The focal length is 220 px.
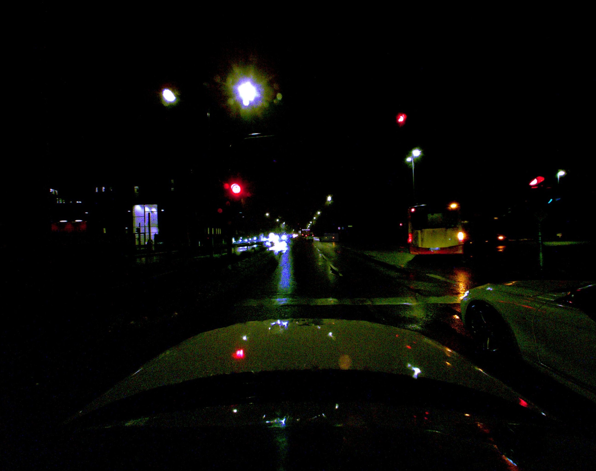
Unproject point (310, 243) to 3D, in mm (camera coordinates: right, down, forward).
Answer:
(1862, 1939, 46886)

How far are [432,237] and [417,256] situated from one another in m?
2.74

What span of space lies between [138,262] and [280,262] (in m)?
6.87

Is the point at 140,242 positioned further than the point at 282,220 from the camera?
No

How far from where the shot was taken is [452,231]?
1123 cm

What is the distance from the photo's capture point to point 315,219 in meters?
76.8

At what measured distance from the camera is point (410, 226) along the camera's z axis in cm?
1222

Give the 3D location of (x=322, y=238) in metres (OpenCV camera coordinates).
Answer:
(4.31, 0.84, 46.50)

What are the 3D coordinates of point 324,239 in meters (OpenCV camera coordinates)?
(4.50, 1.10, 45.85)

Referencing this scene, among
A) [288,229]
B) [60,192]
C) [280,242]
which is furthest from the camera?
[280,242]

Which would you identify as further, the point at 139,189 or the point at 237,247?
the point at 139,189

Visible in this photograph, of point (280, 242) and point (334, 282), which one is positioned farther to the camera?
point (280, 242)

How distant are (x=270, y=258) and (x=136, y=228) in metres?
22.8

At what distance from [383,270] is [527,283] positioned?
6.79 metres

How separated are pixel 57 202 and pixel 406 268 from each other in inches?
407

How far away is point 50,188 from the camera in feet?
9.73

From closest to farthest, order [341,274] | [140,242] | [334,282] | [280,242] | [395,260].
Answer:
[334,282]
[341,274]
[395,260]
[140,242]
[280,242]

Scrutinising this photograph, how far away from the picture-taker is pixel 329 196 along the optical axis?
53400 mm

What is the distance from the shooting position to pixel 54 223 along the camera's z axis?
2.97 m

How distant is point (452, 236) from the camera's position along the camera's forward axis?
11.2 m

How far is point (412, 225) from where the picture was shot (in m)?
12.2

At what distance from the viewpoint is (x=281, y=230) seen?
42.3 metres

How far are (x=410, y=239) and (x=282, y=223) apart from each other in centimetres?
3160
